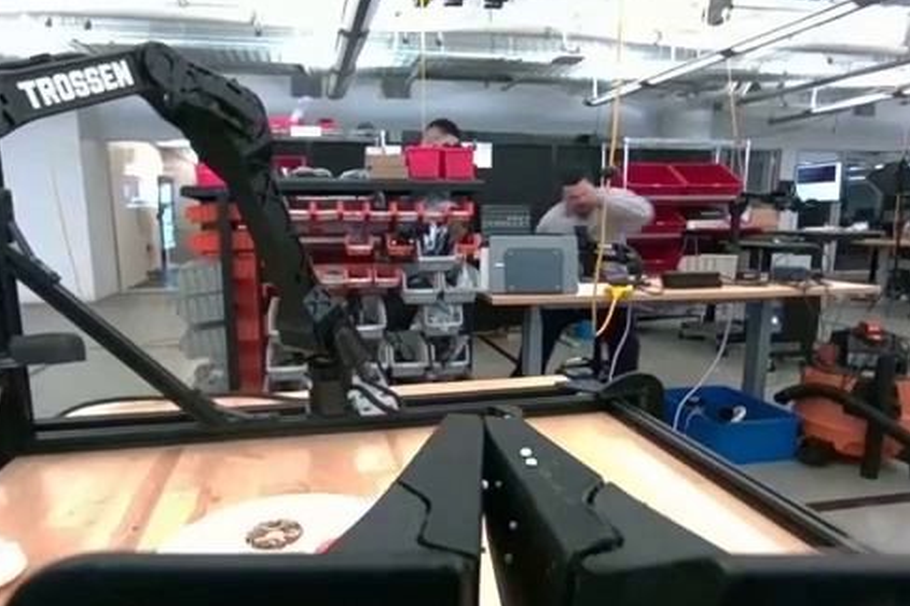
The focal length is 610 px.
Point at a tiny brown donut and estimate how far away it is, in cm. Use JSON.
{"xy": [275, 534], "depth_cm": 47.4}
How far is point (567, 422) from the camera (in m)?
0.753
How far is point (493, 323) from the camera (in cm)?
248.1
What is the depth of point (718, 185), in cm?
339.4
